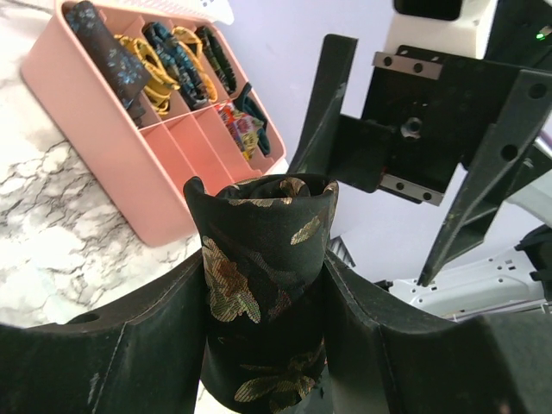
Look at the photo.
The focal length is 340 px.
### Find the depth of pixel (292, 222).
[A] 4 in
[B] 7 in
A

### Find the depth of pixel (227, 326).
[A] 4 in
[B] 2 in
A

### Find the depth of pixel (517, 191).
[A] 12 in
[B] 21 in
[C] 4 in
[D] 7 in
A

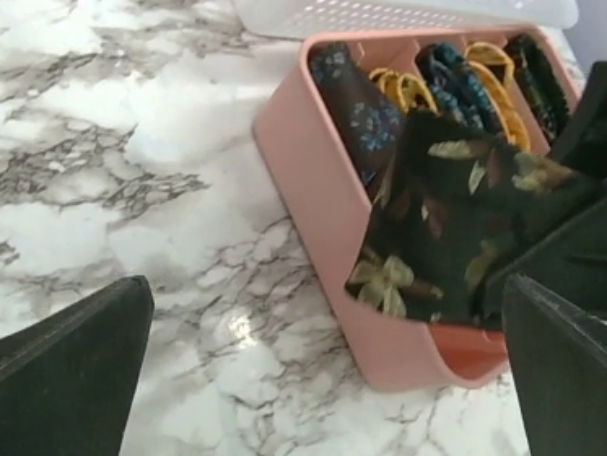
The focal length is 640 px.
### Find the depth of pixel (466, 429).
[A] 18 in
[B] 29 in
[C] 11 in
A

### Find the depth of pixel (61, 41).
[A] 75 in
[B] 34 in
[C] 16 in
[D] 165 in
C

### Find the depth of pixel (572, 329).
[A] 4 in
[B] 9 in
[C] 6 in
A

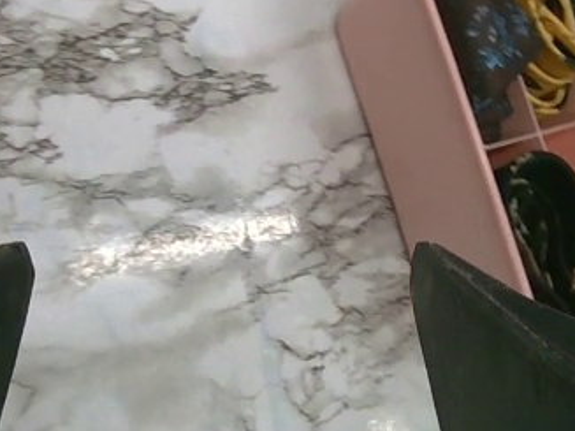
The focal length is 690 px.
### Find the depth of pixel (359, 37).
[A] 26 in
[B] 45 in
[C] 8 in
[D] 15 in
D

### Find the depth of pixel (34, 401).
[A] 5 in
[B] 11 in
[C] 3 in
[D] 1 in
B

### Find the depth of pixel (164, 250).
[A] 68 in
[B] 39 in
[C] 22 in
[D] 13 in
D

